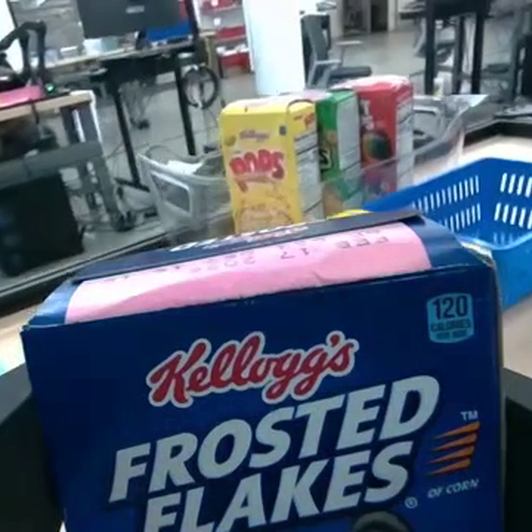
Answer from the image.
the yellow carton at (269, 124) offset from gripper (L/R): 0.04 m to the right
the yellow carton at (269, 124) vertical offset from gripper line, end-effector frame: 0.03 m up
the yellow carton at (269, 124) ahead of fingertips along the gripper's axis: 0.31 m
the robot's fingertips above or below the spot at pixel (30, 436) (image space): above
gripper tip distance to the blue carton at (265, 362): 0.04 m
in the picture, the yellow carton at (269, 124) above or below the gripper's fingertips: above
